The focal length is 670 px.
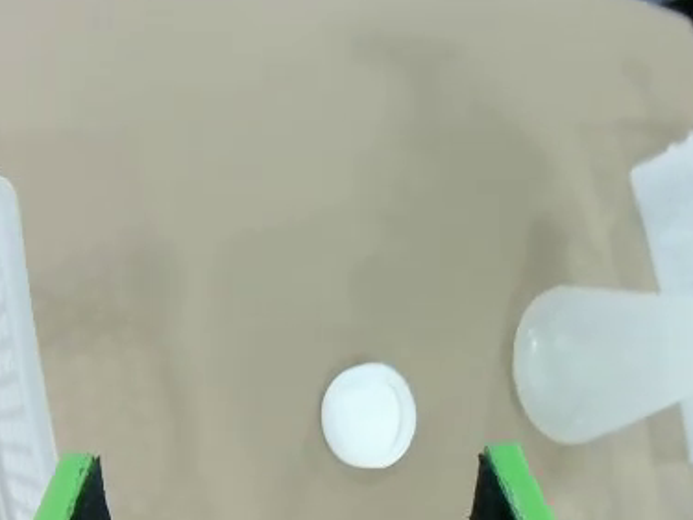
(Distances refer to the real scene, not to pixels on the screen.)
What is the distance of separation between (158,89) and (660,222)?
1.432 feet

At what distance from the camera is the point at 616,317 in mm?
372

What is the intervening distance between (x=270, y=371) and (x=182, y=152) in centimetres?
11.6

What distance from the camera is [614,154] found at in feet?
1.831

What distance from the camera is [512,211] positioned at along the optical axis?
45.5 centimetres

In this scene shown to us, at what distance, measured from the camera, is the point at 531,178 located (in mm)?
474

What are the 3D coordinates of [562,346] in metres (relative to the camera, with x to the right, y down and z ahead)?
(0.133, 0.052, 0.393)

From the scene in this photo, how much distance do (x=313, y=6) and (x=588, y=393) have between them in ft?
0.945

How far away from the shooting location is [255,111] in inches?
13.82

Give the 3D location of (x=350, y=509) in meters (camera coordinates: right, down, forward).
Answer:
(0.003, 0.129, 0.330)

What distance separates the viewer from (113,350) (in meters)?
0.279

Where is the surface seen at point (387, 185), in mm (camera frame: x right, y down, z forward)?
(24, -43, 392)

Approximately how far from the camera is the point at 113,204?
294mm

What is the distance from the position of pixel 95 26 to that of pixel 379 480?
279mm

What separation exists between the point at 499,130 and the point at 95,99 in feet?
0.936

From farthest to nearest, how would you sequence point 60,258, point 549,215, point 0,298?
point 549,215, point 60,258, point 0,298

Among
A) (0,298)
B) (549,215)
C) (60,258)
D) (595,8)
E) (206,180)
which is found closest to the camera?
(0,298)

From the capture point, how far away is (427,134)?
1.384 ft

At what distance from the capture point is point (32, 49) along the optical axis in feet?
0.939

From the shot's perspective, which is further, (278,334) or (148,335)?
(278,334)

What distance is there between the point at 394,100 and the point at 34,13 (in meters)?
0.221

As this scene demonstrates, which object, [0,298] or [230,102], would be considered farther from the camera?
[230,102]

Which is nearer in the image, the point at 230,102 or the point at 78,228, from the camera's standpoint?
the point at 78,228
